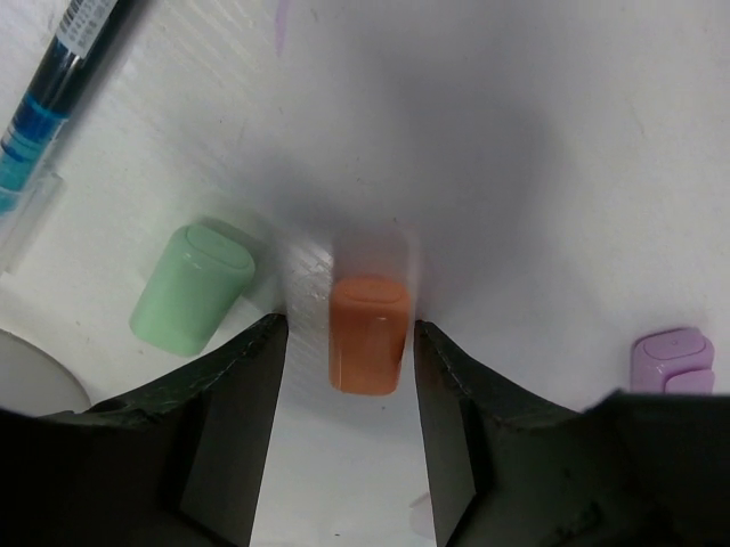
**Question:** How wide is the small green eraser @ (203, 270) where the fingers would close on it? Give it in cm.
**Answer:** 2.3

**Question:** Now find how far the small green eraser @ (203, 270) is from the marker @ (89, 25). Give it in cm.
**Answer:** 6.0

